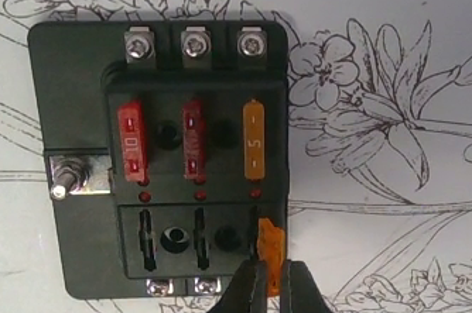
<question>How much does the wrist need to advance for the fingertips to be even with the yellow fuse at x=253, y=112? (Unit: centimeters)</question>
<answer>2.9 cm from the fingertips.</answer>
<question>How far are the fingers' ends from the fuse box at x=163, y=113? (Unit: centimeters)</question>
<answer>5.0 cm from the fingertips.</answer>
<question>Does the ray from the fingers go within 5 cm of the yellow fuse at x=253, y=112?</question>
<answer>Yes</answer>
